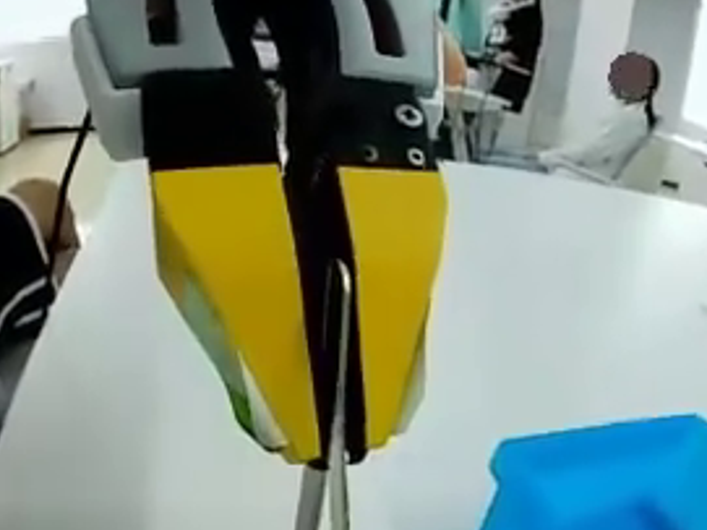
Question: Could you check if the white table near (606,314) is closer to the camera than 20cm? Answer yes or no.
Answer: No

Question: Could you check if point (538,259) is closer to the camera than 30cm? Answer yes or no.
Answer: No

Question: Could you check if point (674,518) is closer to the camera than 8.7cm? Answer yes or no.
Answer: No

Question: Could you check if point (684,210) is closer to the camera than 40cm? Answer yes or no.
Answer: No

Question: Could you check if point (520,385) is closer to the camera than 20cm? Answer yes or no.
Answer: No

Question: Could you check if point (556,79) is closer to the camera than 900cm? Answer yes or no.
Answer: Yes

